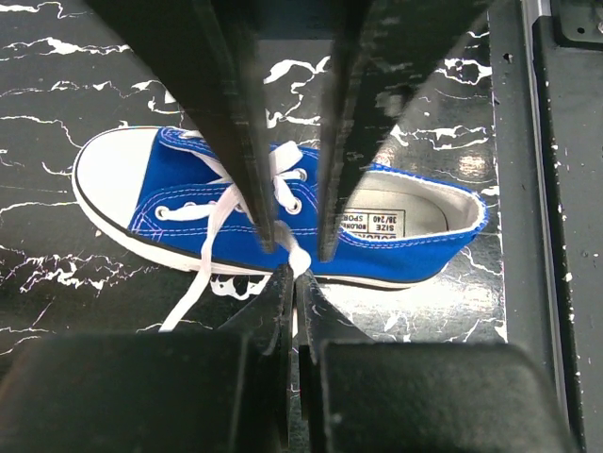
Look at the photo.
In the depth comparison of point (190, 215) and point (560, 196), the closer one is point (190, 215).
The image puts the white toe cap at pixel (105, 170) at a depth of 231 mm.
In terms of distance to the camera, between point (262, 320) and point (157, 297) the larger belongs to point (157, 297).
